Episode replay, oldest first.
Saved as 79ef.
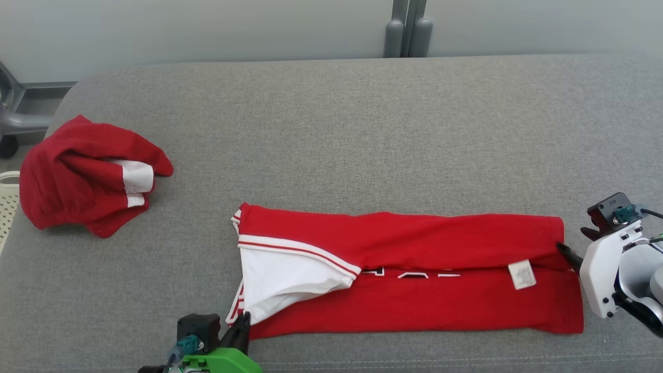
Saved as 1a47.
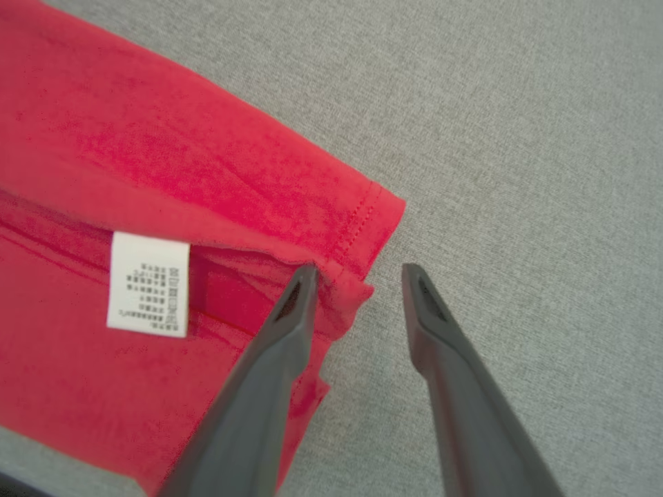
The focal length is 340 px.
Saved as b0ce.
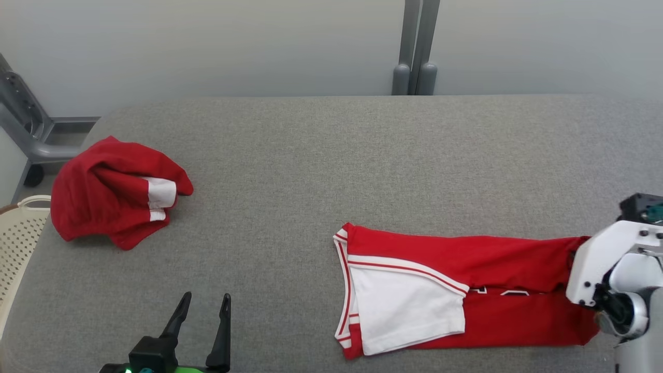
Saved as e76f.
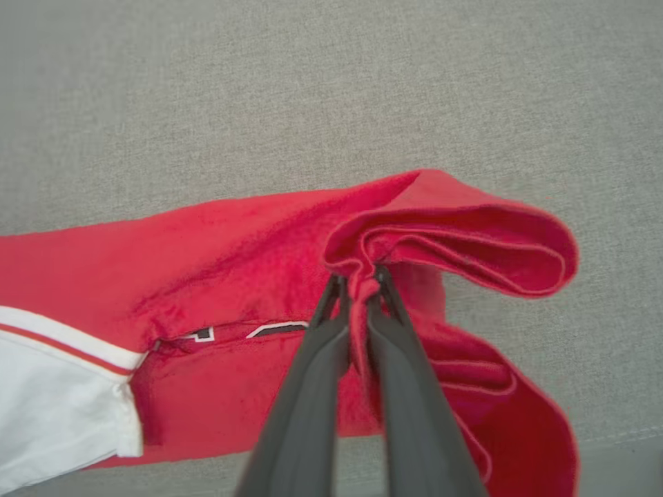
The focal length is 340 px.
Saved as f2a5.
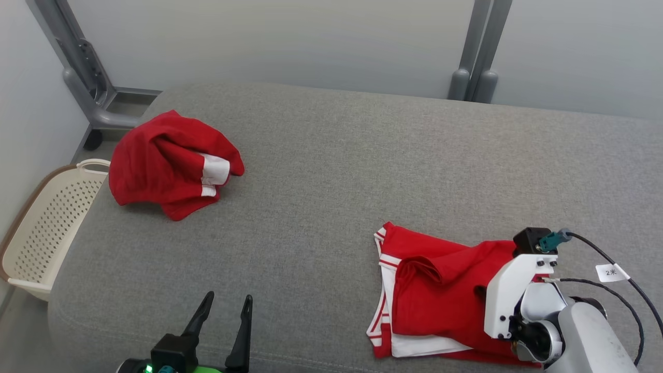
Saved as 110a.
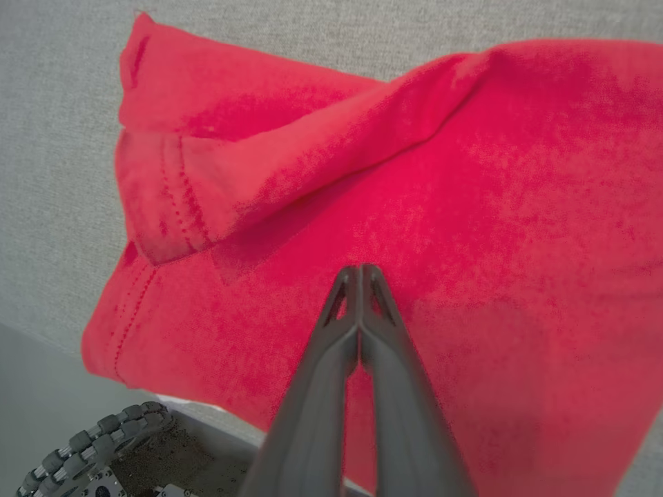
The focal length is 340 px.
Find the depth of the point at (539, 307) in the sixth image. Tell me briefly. Around 11.3 centimetres.
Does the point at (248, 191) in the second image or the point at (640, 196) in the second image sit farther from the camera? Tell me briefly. The point at (640, 196) in the second image sits farther back.
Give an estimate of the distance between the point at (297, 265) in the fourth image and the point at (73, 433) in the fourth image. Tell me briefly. Straight line: 16.5 centimetres.
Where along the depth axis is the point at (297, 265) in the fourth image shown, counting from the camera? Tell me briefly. Estimated at 19.0 centimetres.
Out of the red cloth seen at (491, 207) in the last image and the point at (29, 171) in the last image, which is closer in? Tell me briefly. The red cloth seen at (491, 207) in the last image.
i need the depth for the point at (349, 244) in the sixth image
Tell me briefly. Estimated at 12.5 centimetres.
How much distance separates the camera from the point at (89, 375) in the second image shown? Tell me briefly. About 12.9 centimetres from the camera.
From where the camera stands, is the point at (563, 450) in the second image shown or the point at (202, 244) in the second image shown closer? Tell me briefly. The point at (202, 244) in the second image shown is closer to the camera.
